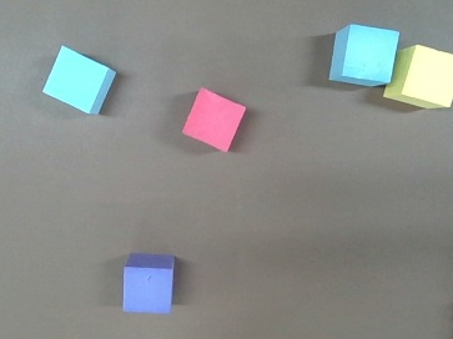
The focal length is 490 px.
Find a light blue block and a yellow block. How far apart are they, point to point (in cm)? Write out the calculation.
Light blue block: pixel (80, 81), depth ≈ 56.8 cm
Yellow block: pixel (427, 74), depth ≈ 57.2 cm
Offset in the image plane ≈ 41.1 cm
Depth offset = 57.2 - 56.8 = 0.4 cm
Distance = √(offset in the image plane² + depth offset²) = √(41.1² + 0.4²) = 41.1 cm
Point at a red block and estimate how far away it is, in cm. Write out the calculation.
Location: (214, 121)
Edges: (191, 110), (236, 129)
Span in the image = √((236 - 191)² + (129 - 110)²) = 49 px
Real span ≈ 5.8 cm
Distance from the camera = focal length · real span / span in the image = 490 · 5.8 / 49 = 58.0 cm
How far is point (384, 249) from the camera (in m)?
0.667
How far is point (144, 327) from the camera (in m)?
0.677
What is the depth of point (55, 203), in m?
0.649
